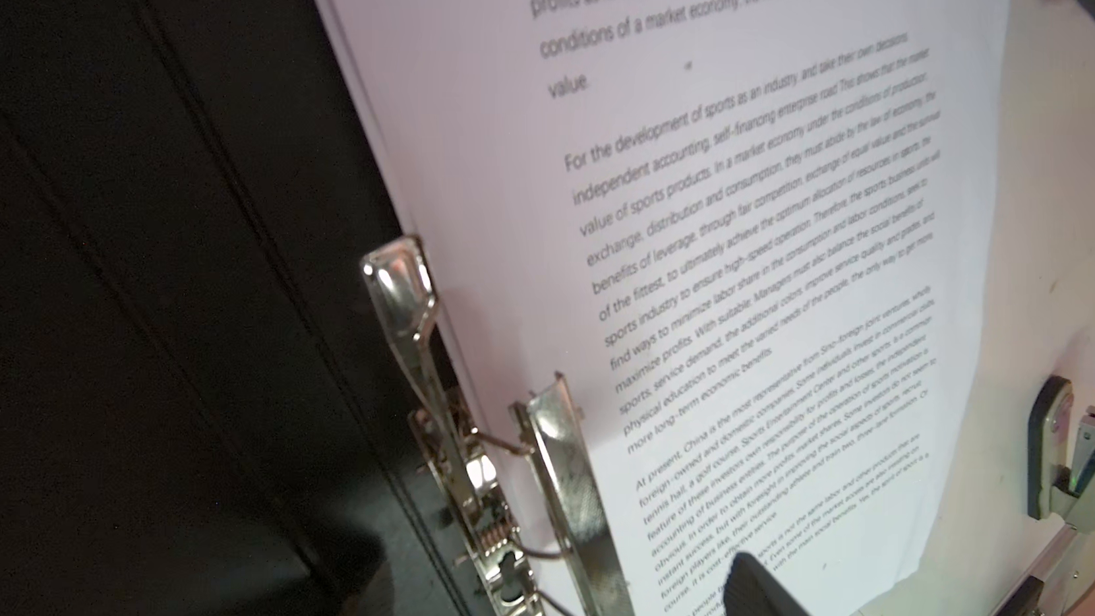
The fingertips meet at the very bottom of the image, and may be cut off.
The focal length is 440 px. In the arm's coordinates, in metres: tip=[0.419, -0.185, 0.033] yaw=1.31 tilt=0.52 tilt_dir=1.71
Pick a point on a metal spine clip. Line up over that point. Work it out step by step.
Metal spine clip: pixel (572, 514)
Going straight down, the gripper lands at: (518, 550)
Error right in the image ≈ 0.006 m
Error up in the image ≈ 0.015 m
Image right, in the arm's axes = (cos(yaw), sin(yaw)) = (cos(1.31), sin(1.31)) = (0.258, 0.966)
Image up, in the arm's axes = (-sin(yaw), cos(yaw)) = (-0.966, 0.258)
Move = error right · image right + error up · image up = 0.006 · (0.258, 0.966) + 0.015 · (-0.966, 0.258) = (-0.013, 0.010) m
New position = tip + move = (0.419, -0.185) + (-0.013, 0.010) = (0.406, -0.175) m
Distance to move = √((-0.013)² + 0.010²) = 0.016 m
Already lined up (within 0.02 m)? 0.016 < 0.02, so yes
